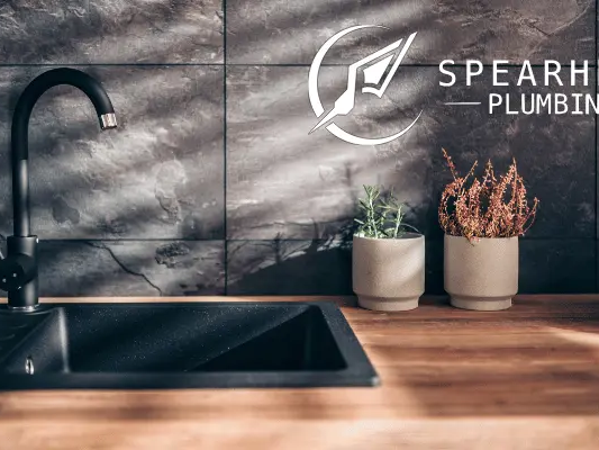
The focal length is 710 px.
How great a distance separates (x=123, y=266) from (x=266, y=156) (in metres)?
0.37

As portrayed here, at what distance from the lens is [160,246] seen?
1.43 m

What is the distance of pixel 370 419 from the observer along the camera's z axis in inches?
31.2

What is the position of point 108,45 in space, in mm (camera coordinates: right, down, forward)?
(-383, -360, 1396)

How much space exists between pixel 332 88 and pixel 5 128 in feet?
2.18

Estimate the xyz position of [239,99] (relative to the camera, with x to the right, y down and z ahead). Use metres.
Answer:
(-0.12, -0.25, 1.43)

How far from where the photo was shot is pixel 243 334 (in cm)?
132

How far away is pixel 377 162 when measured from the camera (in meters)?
1.46

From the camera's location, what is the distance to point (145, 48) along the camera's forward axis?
1403 millimetres

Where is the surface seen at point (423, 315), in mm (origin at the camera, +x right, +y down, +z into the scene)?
(225, 165, 1308)

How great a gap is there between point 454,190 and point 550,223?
0.74 ft

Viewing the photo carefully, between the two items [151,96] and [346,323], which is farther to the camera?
[151,96]

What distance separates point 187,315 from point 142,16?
60cm

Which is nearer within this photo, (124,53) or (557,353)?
(557,353)

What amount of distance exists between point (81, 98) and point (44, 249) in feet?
1.03

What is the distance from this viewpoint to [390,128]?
1.46m

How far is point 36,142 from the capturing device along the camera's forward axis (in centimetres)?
139

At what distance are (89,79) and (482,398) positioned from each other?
81cm

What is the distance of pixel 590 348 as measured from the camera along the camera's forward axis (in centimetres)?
110

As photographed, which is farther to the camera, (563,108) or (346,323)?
(563,108)

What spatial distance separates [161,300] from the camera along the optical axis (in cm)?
139
